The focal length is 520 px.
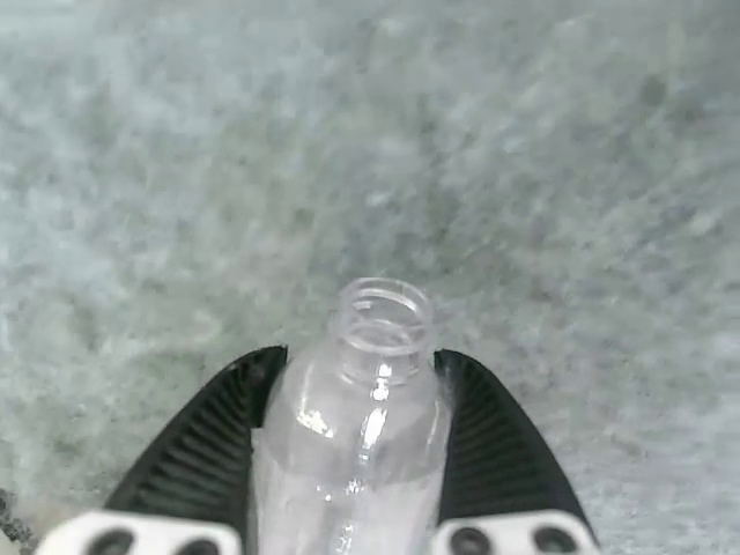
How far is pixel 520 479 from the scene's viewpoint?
0.087 m

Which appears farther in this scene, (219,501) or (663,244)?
(663,244)

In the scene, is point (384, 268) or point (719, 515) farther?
point (719, 515)

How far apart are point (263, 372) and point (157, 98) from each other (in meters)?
0.067

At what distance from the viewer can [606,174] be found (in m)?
0.125

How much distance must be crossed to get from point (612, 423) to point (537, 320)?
0.142 ft

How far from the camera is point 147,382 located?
0.150 meters

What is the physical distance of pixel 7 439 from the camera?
0.158 meters

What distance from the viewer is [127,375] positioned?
0.489ft

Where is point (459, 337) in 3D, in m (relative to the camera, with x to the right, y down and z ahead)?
(0.021, 0.016, 0.143)

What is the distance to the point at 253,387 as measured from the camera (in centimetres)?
10.9

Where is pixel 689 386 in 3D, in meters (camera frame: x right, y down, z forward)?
(0.088, 0.031, 0.149)

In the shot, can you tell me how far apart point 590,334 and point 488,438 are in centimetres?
6.1

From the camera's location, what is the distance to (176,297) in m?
0.139

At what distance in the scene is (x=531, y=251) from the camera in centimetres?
13.3

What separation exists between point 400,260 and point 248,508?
0.071 meters
